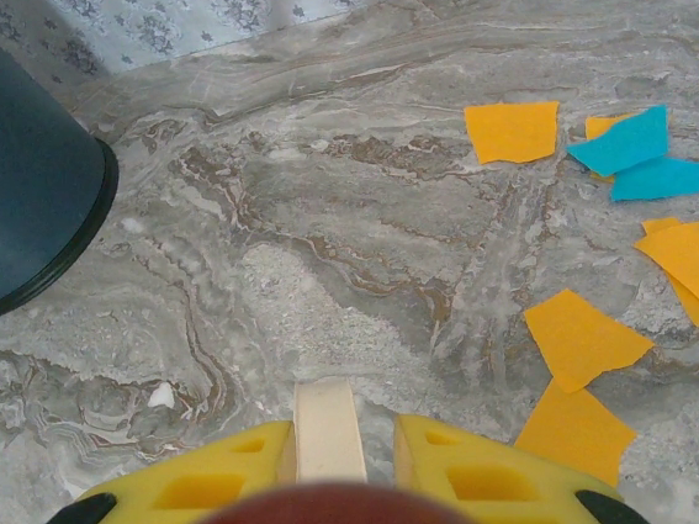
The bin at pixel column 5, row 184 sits 0.377m from the camera.
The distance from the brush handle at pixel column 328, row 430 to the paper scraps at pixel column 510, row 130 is 0.315m.
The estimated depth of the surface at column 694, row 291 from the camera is 0.258m.
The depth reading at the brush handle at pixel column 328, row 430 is 0.098m.
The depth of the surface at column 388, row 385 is 0.286m.
